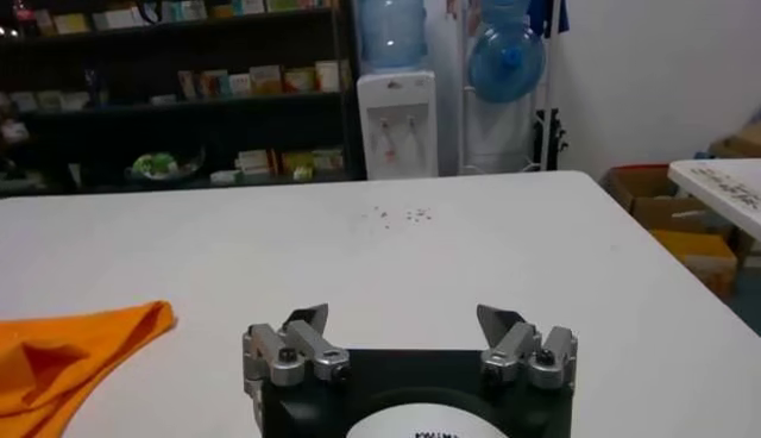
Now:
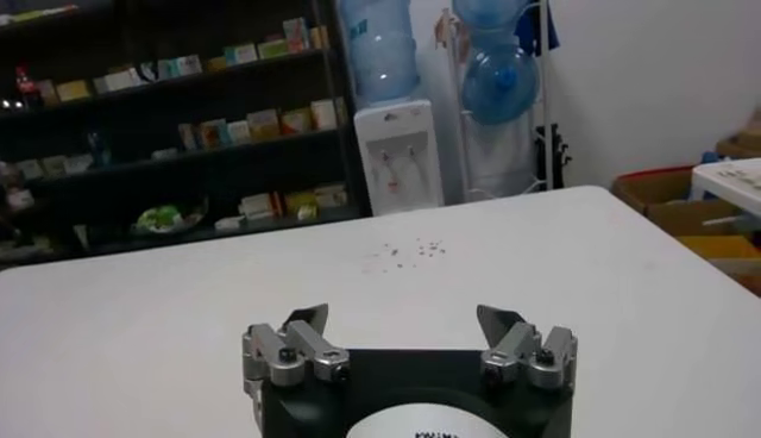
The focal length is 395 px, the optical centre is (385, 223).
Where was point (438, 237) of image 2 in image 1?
[428, 205]
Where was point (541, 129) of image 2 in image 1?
[541, 112]
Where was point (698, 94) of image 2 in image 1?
[700, 93]
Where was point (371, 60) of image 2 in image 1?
[380, 24]
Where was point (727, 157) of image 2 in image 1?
[716, 158]
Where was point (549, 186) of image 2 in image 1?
[543, 169]
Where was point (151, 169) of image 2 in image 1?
[148, 114]
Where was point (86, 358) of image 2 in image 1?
[87, 285]
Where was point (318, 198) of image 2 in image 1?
[315, 159]
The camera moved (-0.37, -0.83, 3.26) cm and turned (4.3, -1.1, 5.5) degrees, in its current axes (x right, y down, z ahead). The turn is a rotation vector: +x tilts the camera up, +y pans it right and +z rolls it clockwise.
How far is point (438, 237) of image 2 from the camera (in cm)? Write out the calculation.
Match in image 1: (428, 205)
Lens distortion: small
With the camera's turn undone = (428, 205) rotated by (-4.3, 1.1, -5.5) degrees = (435, 230)
Disparity in y = 230 - 237 = -7 px, too small to triangulate
Depth ≈ 58.3 cm
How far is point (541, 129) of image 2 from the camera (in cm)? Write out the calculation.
Match in image 1: (541, 112)
Lens distortion: small
With the camera's turn undone = (541, 112) rotated by (-4.3, 1.1, -5.5) degrees = (537, 128)
Disparity in x = 537 - 541 = -4 px, too small to triangulate
Depth ≈ 168.3 cm
